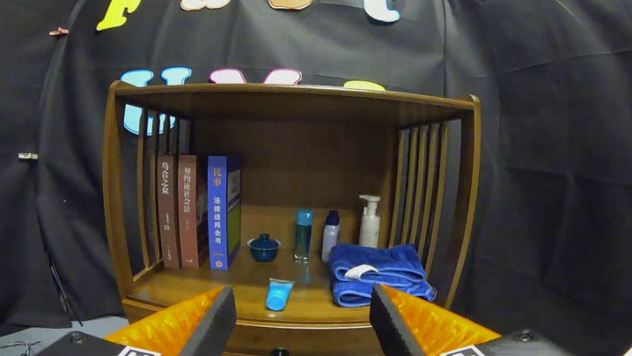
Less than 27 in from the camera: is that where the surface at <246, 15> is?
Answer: Nope
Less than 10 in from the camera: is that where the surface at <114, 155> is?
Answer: Nope
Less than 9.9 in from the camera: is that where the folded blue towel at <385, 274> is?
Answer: Nope
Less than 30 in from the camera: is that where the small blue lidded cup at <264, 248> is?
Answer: Yep
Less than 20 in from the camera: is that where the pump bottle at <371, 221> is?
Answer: Nope
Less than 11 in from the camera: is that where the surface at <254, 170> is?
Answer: Nope
